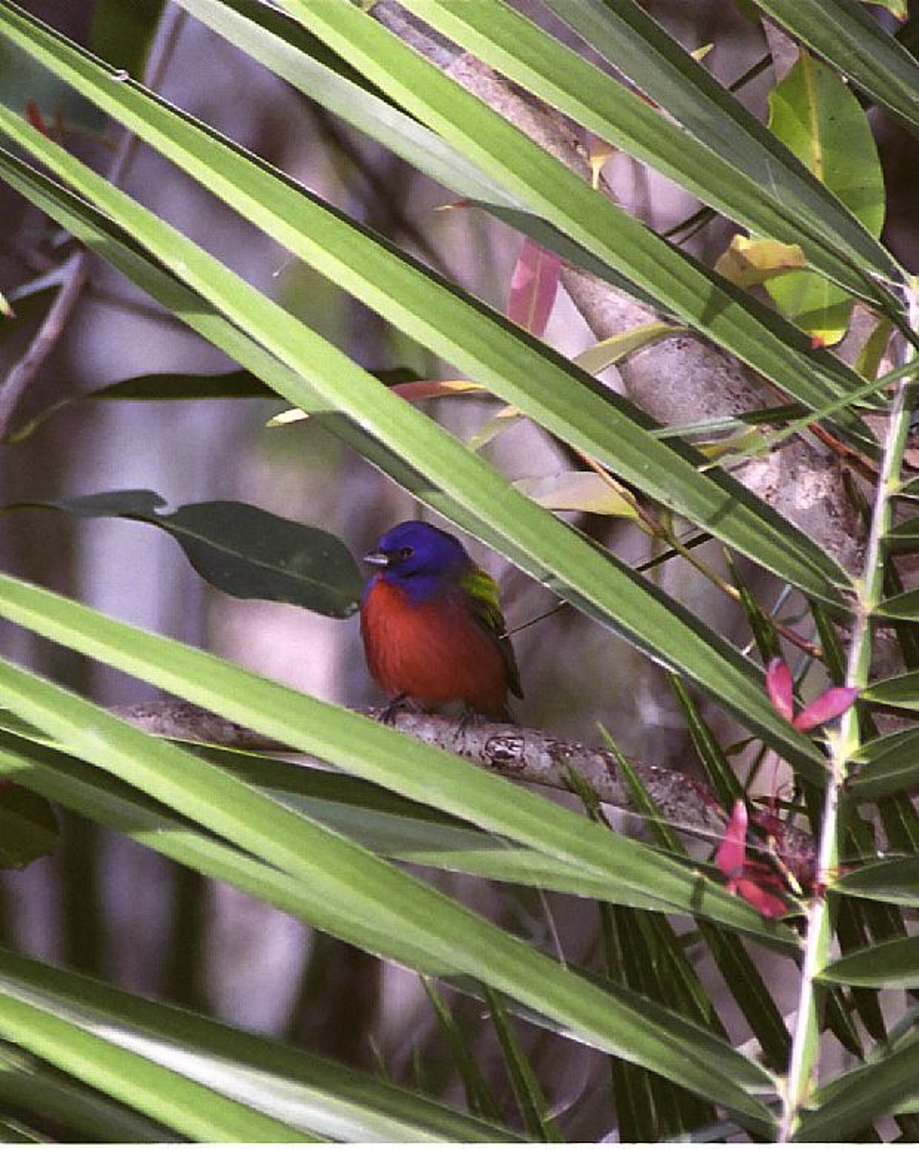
The true width of the tree branch near (492, 755) is 2.0 centimetres.
From the viewpoint of this photo, the sunlit leaf near (835, 165) is 78.5 centimetres away.
